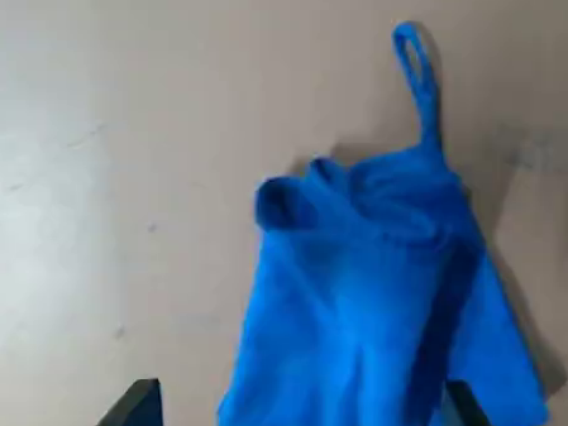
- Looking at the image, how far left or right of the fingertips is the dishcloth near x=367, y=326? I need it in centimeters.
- 2.3 cm right
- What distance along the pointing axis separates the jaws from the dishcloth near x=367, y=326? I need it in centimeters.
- 4.5 cm
